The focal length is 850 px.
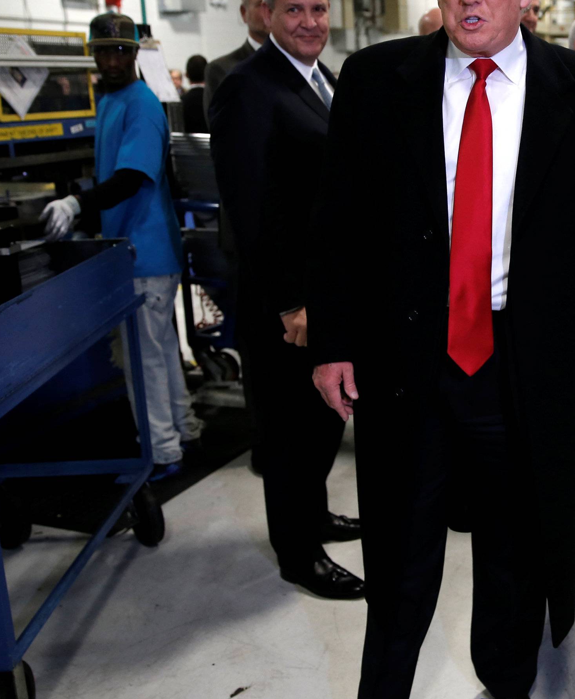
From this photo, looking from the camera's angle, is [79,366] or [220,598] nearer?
[220,598]

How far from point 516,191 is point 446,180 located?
0.34 feet

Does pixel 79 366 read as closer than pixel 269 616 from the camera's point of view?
No

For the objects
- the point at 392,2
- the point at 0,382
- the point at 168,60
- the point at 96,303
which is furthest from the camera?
the point at 392,2

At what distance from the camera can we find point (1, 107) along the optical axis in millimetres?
2967

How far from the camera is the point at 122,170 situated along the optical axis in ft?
8.40

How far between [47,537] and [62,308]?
0.99 metres

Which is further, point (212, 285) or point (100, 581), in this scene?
point (212, 285)

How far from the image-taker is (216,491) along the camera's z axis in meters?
2.83

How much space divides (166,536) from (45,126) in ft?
5.26

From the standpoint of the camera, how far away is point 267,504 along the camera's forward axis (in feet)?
7.06

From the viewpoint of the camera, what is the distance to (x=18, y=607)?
7.37 ft

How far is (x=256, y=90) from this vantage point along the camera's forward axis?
72.9 inches

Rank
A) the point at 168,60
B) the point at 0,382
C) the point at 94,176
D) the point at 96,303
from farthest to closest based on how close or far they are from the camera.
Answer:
the point at 168,60
the point at 94,176
the point at 96,303
the point at 0,382

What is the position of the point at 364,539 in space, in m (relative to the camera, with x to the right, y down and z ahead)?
(0.13, 0.33, 1.49)

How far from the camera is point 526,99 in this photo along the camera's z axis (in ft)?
4.17

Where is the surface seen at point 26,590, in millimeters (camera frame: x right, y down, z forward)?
(-698, 646, 2312)

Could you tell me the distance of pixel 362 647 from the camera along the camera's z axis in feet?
6.40

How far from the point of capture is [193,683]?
6.17 feet

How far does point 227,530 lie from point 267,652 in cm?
63

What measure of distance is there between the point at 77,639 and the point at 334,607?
63 centimetres

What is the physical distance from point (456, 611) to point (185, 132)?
2.79 m

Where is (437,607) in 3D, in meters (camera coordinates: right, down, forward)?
(0.37, 0.64, 2.12)
